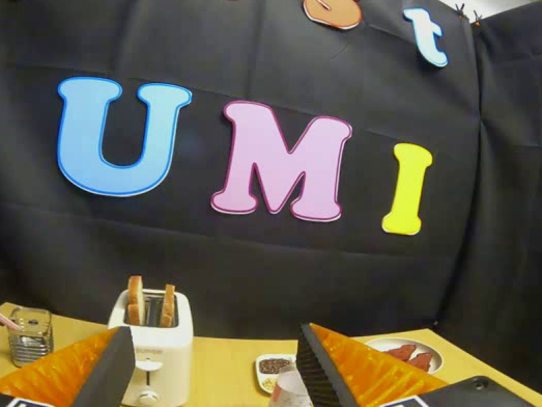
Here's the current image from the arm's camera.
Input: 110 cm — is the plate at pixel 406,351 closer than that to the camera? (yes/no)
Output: Yes.
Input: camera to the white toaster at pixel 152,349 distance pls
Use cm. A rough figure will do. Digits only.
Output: 38
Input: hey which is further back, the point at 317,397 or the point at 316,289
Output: point at 316,289
